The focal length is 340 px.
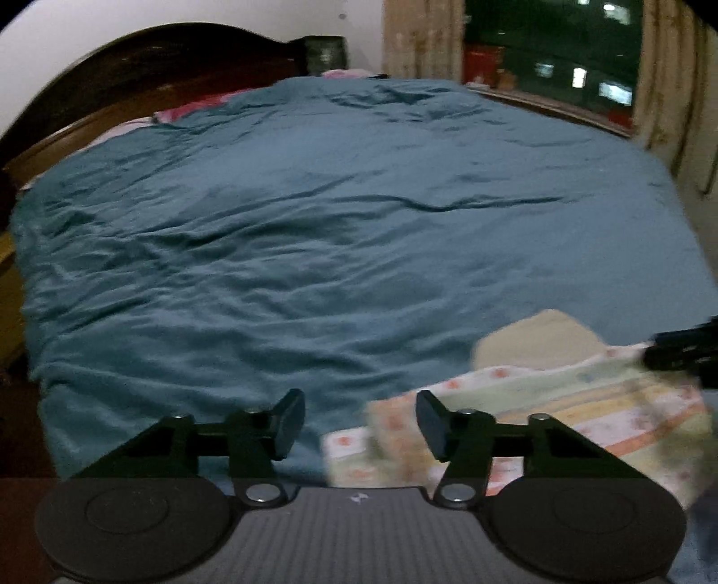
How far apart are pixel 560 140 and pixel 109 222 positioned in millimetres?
1223

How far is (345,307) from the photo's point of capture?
344mm

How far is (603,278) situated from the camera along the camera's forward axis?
32.6cm

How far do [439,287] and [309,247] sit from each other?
17.3 centimetres

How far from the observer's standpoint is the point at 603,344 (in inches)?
9.50

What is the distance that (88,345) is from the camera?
0.317 metres

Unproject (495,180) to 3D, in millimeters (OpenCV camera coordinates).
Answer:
(253, -254, 553)

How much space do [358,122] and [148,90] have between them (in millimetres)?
1164

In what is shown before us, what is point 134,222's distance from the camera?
542mm

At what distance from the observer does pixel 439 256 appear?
0.383 meters

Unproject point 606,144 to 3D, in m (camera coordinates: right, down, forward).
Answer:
(0.789, -0.552, 0.746)

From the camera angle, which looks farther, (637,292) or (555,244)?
(555,244)

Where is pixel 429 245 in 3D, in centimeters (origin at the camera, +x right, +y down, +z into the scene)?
(8.5, -8.7, 40.1)

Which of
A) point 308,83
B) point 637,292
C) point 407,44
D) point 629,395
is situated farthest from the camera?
point 407,44

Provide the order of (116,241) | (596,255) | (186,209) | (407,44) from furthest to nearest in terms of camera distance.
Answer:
(407,44), (186,209), (116,241), (596,255)

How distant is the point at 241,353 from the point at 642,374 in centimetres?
36.9

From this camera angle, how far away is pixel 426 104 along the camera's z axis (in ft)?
3.194

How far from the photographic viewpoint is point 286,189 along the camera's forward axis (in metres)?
0.541

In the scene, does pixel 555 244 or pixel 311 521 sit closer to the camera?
pixel 311 521

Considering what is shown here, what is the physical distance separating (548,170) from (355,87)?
1021 millimetres

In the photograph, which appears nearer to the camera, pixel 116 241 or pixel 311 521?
pixel 311 521

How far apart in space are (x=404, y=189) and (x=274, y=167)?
292 mm

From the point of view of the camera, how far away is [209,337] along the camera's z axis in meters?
0.319
